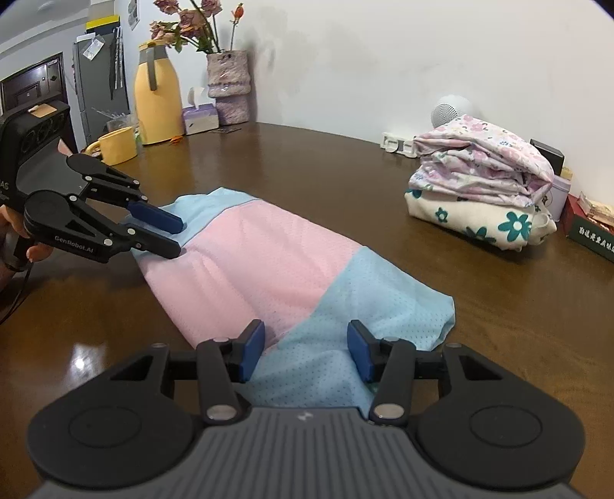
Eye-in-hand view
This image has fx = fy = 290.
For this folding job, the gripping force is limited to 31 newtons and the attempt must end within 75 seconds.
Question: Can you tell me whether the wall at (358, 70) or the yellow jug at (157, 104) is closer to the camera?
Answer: wall

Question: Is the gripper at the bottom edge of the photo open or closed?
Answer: It is open

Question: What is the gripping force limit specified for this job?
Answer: The gripping force is limited to 31 newtons.

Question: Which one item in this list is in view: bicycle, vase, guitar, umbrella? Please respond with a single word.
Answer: Vase

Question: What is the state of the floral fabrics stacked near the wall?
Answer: Folded and stacked

